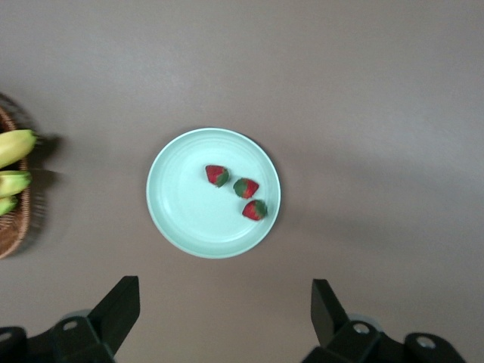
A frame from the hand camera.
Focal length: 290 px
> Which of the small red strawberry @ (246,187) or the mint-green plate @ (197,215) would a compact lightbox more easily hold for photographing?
the small red strawberry
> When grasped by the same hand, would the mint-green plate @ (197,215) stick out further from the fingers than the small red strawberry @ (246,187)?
yes
